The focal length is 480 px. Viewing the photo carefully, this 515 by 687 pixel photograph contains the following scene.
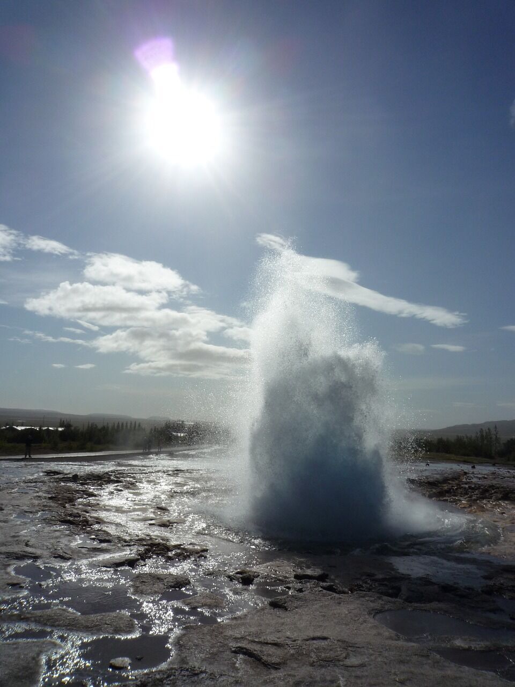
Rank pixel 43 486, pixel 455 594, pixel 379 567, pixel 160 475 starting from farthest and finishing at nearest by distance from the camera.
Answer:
pixel 160 475 > pixel 43 486 > pixel 379 567 > pixel 455 594

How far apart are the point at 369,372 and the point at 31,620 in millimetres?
10509

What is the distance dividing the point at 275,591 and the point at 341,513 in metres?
4.88

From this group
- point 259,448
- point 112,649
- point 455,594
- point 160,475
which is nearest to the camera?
point 112,649

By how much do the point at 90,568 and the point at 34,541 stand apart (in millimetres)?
2099

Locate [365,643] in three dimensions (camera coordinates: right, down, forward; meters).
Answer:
(1.15, 3.18, 5.13)

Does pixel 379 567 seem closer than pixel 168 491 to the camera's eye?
Yes

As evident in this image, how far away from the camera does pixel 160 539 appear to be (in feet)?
31.0

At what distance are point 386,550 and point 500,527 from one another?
4526 mm

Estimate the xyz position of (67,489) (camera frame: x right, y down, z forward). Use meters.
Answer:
(-6.28, 4.82, 15.98)

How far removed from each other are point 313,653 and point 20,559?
5.25 m

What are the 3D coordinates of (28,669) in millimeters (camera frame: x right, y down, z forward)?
(-2036, 2901, 4309)

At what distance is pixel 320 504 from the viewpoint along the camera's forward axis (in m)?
11.5

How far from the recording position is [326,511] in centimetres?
1139

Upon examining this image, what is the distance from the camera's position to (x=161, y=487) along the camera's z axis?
17812 mm

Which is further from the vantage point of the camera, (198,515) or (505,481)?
(505,481)

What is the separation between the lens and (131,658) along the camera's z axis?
4594 mm

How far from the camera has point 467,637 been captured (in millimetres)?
5402

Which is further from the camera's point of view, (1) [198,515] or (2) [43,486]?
(2) [43,486]

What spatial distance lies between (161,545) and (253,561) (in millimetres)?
1844

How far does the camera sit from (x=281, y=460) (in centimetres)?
1254

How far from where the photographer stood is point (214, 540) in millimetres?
9602

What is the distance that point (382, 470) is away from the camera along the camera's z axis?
40.6ft
